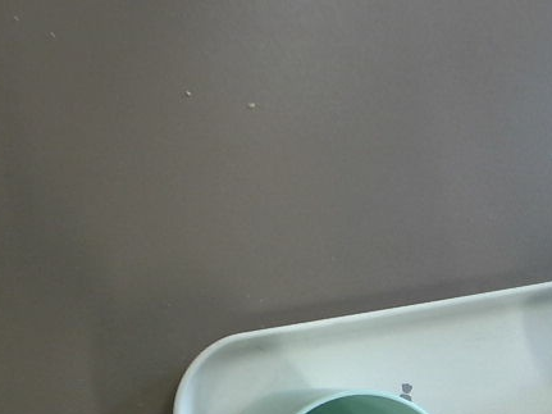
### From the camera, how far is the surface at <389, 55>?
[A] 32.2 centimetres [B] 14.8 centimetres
A

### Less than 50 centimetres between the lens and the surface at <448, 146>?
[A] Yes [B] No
A

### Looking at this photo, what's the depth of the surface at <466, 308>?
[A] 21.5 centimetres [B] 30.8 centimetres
B

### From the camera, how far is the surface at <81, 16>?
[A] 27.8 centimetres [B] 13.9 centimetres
A

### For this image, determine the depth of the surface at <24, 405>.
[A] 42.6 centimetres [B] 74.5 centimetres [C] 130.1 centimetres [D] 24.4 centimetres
D

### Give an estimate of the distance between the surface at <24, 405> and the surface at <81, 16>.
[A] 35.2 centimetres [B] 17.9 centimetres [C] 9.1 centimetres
B

